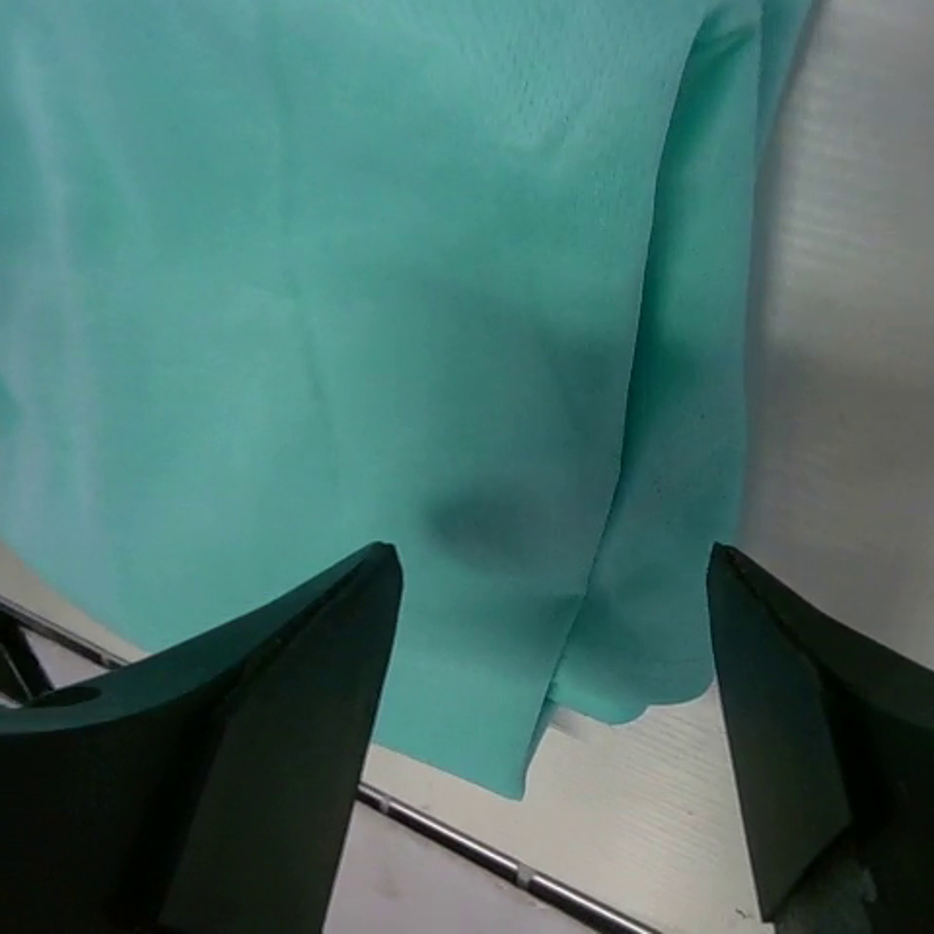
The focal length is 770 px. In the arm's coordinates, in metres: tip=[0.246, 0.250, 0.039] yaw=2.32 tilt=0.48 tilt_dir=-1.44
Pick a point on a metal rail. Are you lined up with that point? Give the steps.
Metal rail: pixel (448, 839)
Spot straight below the gripper: (588, 511)
Error right in the picture: about -0.068 m
Error up in the picture: about -0.201 m
Picture right, in the arm's axes = (cos(yaw), sin(yaw)) = (cos(2.32), sin(2.32)) = (-0.681, 0.732)
Picture up, in the arm's axes = (-sin(yaw), cos(yaw)) = (-0.732, -0.681)
Move = error right * picture right + error up * picture up = -0.068 * (-0.681, 0.732) + (-0.201) * (-0.732, -0.681) = (0.193, 0.087) m
New position = tip + move = (0.246, 0.250) + (0.193, 0.087) = (0.439, 0.337) m
Length of the move = sqrt(0.193^2 + 0.087^2) = 0.212 m
Lined up (within 0.02 m)? 0.212 >= 0.02, so no
